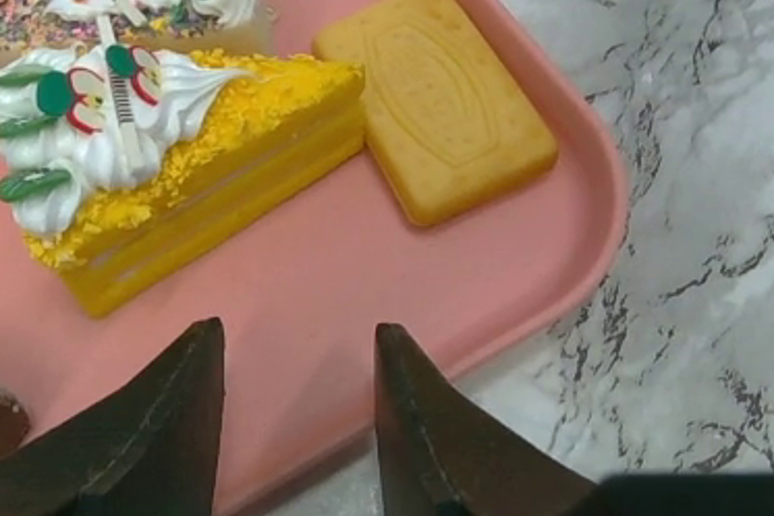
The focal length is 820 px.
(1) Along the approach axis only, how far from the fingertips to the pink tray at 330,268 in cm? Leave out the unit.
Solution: 2.6
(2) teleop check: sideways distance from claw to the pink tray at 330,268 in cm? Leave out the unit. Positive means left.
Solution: -0.6
